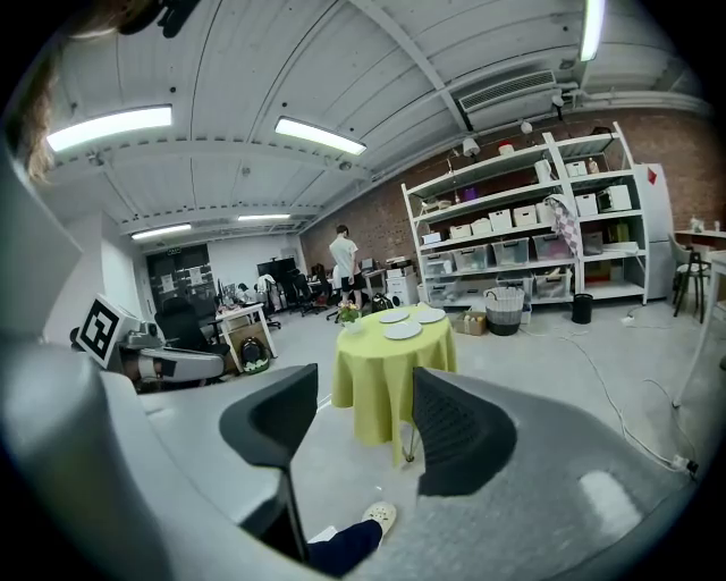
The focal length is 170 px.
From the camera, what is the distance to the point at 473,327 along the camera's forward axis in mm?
1570

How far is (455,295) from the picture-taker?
7.003ft

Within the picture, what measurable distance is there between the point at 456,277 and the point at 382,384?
2.123m

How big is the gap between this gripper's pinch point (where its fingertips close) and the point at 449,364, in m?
0.654

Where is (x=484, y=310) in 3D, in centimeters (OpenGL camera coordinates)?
(141.3, -30.2, -175.7)

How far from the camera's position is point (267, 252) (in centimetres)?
490.3

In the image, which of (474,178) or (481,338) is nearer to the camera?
(481,338)

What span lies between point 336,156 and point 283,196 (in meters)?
1.633

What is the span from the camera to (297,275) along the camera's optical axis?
3915mm

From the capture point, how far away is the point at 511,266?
5.161 ft

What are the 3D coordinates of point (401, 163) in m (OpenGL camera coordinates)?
(0.663, 2.155, -2.674)

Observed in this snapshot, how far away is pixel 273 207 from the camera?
3641mm

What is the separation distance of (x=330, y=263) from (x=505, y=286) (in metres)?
4.155

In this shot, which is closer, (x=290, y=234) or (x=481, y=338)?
(x=481, y=338)

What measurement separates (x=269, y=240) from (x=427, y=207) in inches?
188.12

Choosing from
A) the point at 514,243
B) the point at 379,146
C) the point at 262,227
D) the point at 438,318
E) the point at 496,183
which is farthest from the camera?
the point at 262,227

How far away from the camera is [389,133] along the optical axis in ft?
6.941

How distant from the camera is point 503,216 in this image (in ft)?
5.048

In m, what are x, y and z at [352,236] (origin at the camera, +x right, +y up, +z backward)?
(-0.279, 1.153, -4.039)

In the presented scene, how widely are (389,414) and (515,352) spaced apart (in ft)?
4.240

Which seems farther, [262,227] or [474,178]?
[262,227]

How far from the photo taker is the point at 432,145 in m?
2.207

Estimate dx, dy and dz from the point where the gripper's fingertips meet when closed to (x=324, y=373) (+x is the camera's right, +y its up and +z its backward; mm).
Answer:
(-373, -823, -1446)

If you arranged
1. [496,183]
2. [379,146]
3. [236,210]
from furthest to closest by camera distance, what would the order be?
[236,210] → [379,146] → [496,183]

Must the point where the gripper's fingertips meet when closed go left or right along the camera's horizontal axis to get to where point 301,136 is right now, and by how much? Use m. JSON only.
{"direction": "left", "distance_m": 0.662}

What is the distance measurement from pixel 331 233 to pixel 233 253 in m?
2.957

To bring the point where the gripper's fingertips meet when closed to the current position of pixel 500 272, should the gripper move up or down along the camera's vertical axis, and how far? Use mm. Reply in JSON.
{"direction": "up", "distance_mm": 199}
